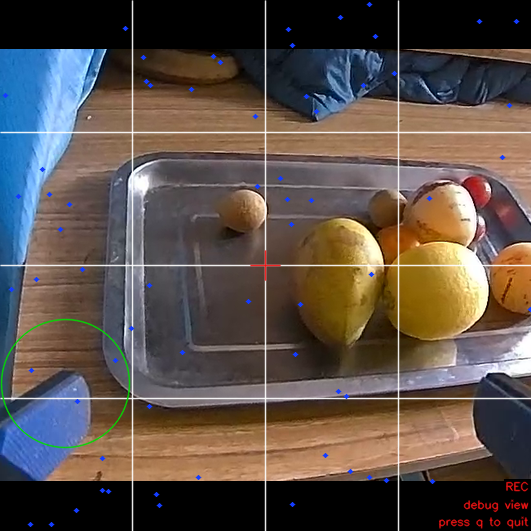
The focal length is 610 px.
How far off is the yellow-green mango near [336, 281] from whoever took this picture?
0.308 m.
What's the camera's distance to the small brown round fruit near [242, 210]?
0.375 m.
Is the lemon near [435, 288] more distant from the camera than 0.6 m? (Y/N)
N.
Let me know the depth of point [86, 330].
0.312 m.
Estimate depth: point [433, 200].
0.364 m.
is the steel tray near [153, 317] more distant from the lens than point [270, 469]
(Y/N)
Y.
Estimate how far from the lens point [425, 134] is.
0.515 m.
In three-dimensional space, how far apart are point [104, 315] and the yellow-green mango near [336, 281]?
0.121 m.
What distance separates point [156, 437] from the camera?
0.272 m.
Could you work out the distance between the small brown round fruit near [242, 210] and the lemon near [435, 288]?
0.131 m.
